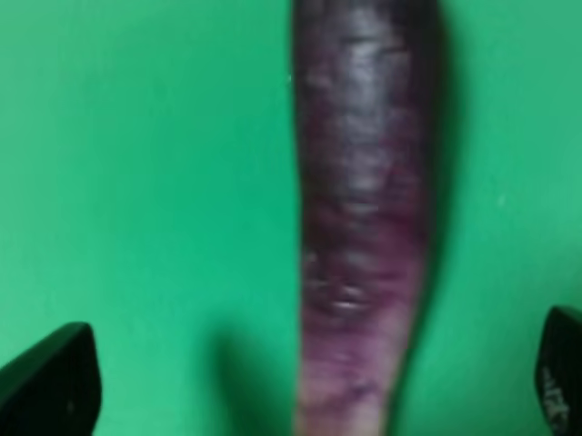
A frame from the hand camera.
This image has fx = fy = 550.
- camera to pixel (468,343) distance pls
Measure in centimetres.
- 17.5 centimetres
- Is pixel (529,259) in excess of 10 centimetres from the lens? Reply YES or NO.
- YES
- Camera distance of pixel (173,295) in centimetres?
- 17.7 centimetres
- From the camera's point of view, is pixel (103,243) more than 8.8 centimetres away? Reply YES or NO.
- YES
- Pixel (547,283) is how far from the camera in centimetres?
- 17.7 centimetres
